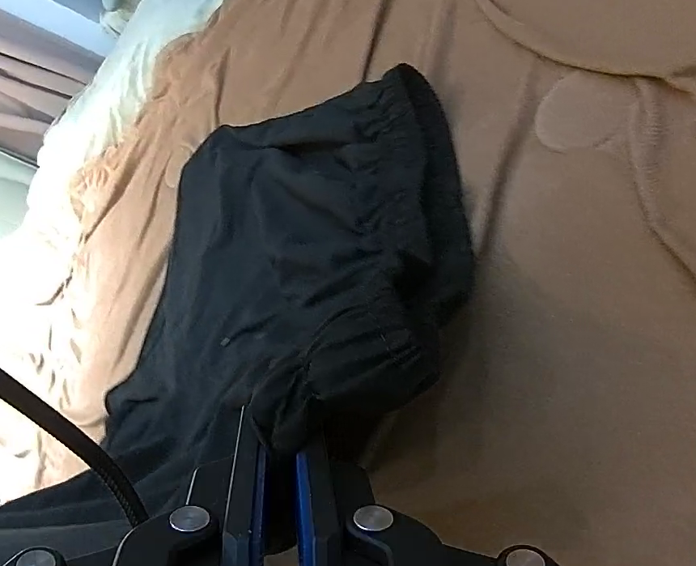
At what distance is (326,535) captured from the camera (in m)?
0.07

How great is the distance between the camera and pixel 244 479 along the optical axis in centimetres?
8.6

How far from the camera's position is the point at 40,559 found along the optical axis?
0.06 meters

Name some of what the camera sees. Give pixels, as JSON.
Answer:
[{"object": "pants", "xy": [307, 232]}, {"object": "bed cover", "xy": [647, 151]}]

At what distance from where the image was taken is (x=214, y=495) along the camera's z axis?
0.08 metres

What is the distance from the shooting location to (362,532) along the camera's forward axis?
74mm
